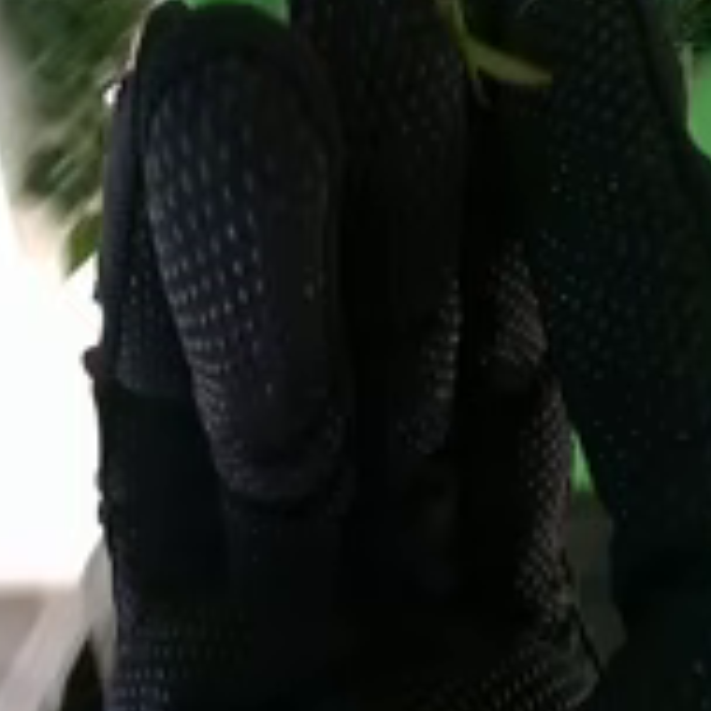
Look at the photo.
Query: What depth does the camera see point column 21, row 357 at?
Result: 2.482 metres or so.
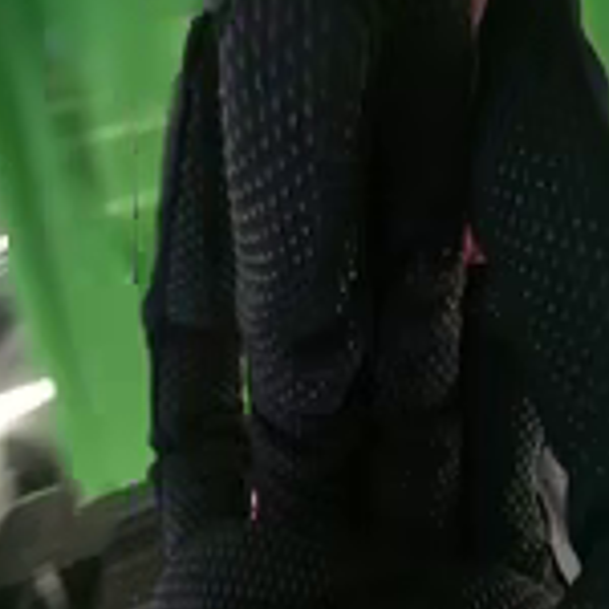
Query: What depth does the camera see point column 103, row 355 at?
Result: 1.392 metres or so.
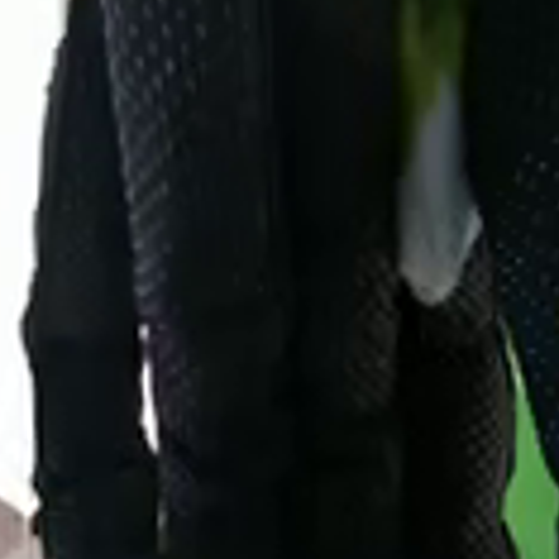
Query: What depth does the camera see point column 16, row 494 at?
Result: 2.903 metres or so.
